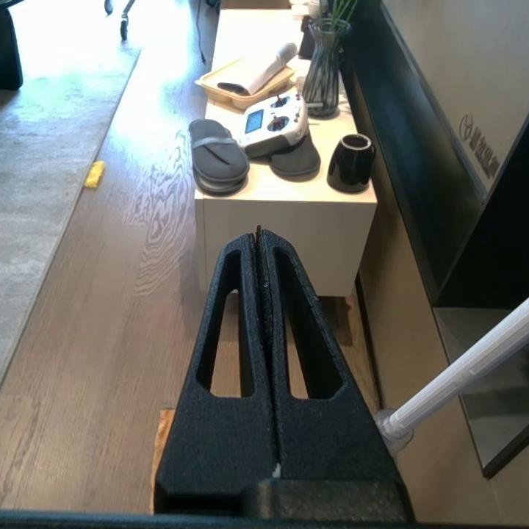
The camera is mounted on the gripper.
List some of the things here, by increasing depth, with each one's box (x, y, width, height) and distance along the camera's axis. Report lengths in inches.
black mug: [327, 134, 48, 59]; 38.3 in
gray slipper: [188, 119, 61, 76]; 39.2 in
gray slipper: [269, 132, 52, 49]; 40.5 in
white remote controller: [237, 88, 72, 70]; 41.5 in
black wire vase: [303, 18, 48, 100]; 46.6 in
beige tray: [195, 60, 100, 50]; 49.9 in

